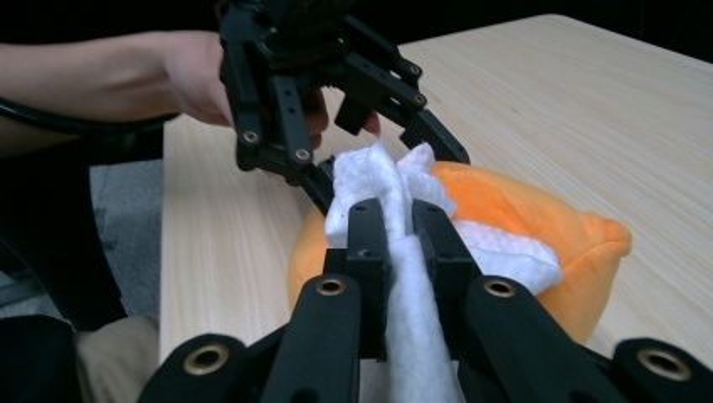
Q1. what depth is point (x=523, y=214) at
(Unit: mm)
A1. 128 mm.

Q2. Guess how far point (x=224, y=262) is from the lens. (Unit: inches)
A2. 9.9 in.

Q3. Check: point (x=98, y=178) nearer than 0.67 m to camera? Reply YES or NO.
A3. NO.

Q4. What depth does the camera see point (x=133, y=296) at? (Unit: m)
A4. 1.064 m.

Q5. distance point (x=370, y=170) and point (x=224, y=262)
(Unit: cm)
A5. 16.6 cm.

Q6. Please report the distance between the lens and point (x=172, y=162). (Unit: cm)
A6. 34.7 cm.

